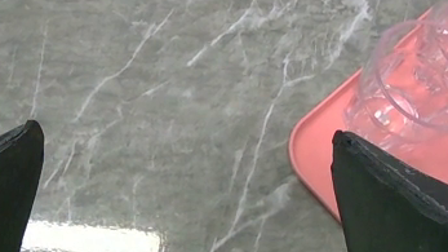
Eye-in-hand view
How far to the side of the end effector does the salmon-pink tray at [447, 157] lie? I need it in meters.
0.203 m right.

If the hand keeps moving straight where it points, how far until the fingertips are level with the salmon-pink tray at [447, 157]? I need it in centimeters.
13.6 cm.

